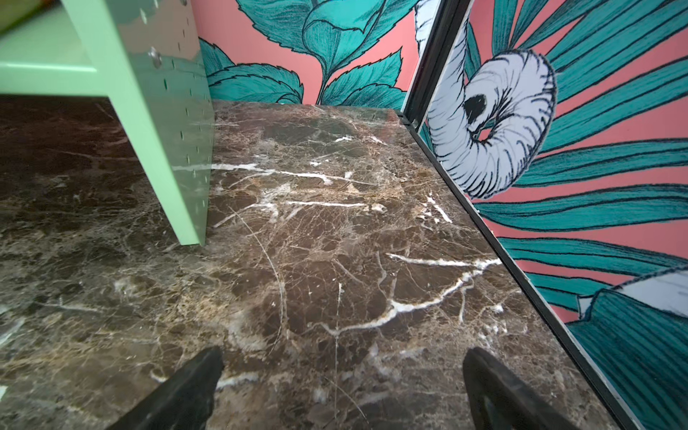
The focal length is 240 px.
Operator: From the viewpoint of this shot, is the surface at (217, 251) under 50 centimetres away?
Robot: Yes.
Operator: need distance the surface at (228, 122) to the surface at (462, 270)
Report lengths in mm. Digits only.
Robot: 320
